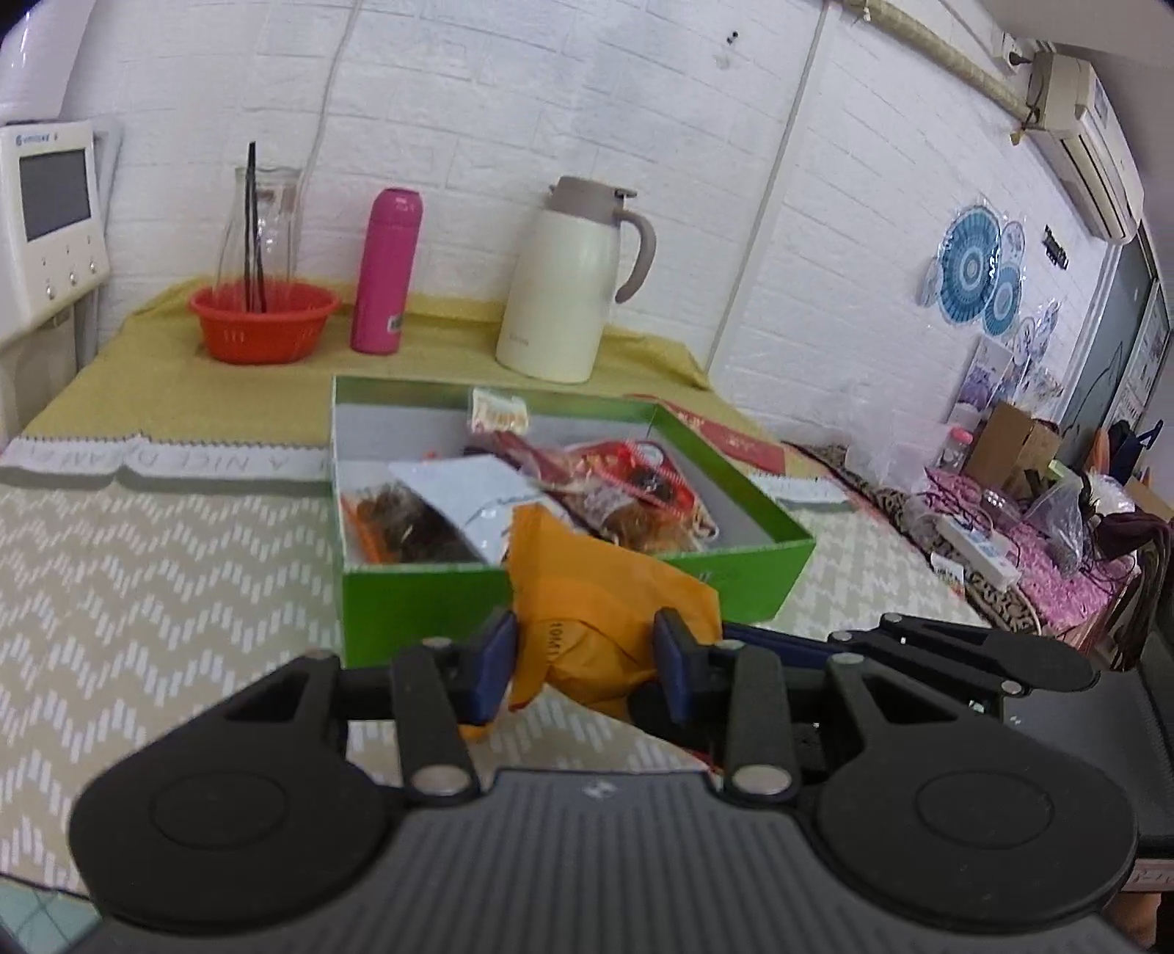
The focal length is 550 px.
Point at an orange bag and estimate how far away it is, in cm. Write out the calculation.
Position in the image: (588, 597)
Edge pixels: (602, 712), (618, 546)
Size in the image = √((618 − 602)² + (712 − 546)²) = 167 px
Actual size ≈ 4.9 cm
Distance from the camera = focal length × actual size / size in the image = 550 × 4.9 / 167 = 16.1 cm
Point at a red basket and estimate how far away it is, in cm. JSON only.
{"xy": [238, 336], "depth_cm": 44.2}
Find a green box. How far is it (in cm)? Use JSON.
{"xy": [381, 422], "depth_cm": 37.3}
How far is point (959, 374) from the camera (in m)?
1.214
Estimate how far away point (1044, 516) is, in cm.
107.4
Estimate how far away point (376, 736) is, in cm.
20.2
